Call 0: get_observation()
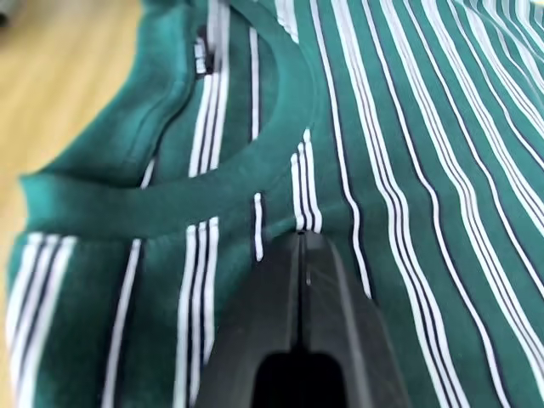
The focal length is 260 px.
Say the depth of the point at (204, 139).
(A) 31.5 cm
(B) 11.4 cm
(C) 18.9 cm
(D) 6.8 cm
B
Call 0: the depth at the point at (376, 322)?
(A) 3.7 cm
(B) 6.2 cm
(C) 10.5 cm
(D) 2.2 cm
B
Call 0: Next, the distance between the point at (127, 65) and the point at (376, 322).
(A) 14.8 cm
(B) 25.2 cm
A
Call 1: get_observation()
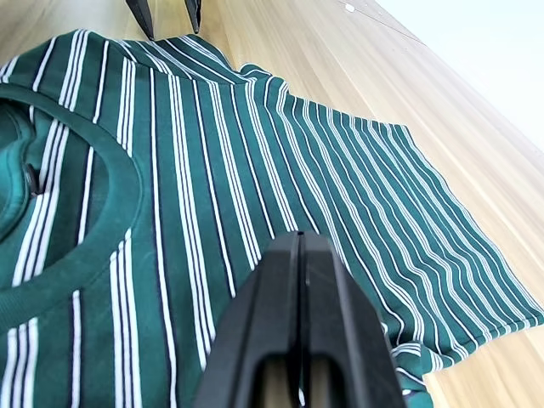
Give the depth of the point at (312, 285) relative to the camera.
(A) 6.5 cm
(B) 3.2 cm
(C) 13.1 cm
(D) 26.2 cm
A
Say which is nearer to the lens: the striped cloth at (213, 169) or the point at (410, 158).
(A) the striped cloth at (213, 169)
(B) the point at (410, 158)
A
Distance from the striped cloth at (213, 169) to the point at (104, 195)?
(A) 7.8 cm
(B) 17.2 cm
A
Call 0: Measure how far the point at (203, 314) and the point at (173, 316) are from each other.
0.9 cm
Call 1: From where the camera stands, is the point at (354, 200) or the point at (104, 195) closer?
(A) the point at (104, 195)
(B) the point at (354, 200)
A
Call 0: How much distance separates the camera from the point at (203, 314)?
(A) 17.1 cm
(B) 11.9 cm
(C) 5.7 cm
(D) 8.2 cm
D
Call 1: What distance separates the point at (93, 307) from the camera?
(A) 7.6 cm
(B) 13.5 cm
B
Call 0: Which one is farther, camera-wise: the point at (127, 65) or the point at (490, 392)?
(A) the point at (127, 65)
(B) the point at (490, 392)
A
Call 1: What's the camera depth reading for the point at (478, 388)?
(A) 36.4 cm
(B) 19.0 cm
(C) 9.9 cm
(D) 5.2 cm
B
